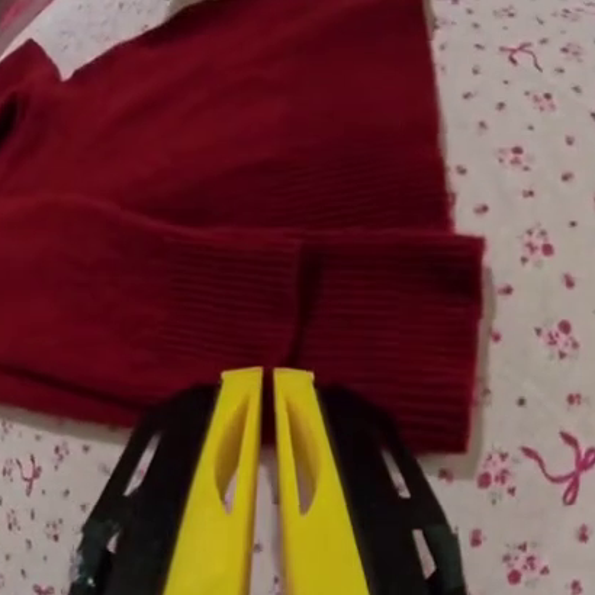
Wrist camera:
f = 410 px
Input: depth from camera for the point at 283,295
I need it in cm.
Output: 20
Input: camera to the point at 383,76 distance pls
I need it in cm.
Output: 24
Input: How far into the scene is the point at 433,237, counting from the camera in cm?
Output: 18
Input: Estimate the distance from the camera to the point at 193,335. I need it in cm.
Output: 21
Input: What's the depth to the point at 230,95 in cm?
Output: 28
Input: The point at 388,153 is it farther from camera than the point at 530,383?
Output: Yes
